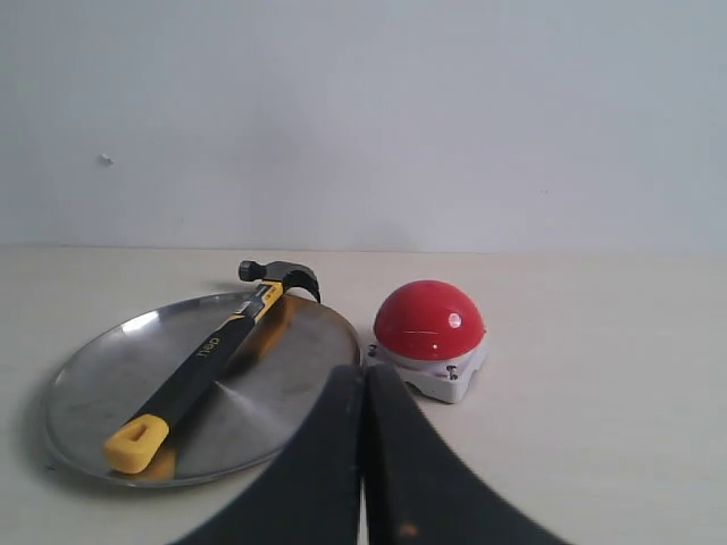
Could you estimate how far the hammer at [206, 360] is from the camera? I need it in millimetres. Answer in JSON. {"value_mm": 473}
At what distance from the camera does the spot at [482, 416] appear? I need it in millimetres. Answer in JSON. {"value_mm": 433}
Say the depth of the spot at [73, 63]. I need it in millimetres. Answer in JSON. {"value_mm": 694}
